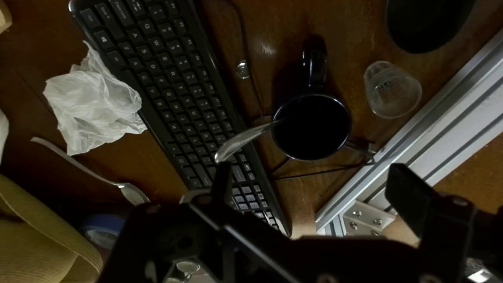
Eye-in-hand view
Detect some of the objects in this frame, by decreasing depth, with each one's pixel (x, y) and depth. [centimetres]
1. blue tape roll: [103, 230], 50.1 cm
2. metal spoon: [133, 193], 49.3 cm
3. yellow fabric hat: [37, 245], 44.5 cm
4. crumpled white plastic bag: [92, 108], 38.4 cm
5. black keyboard: [162, 49], 32.7 cm
6. black mug: [316, 124], 32.5 cm
7. clear plastic cup: [391, 92], 32.4 cm
8. black bowl: [415, 26], 31.7 cm

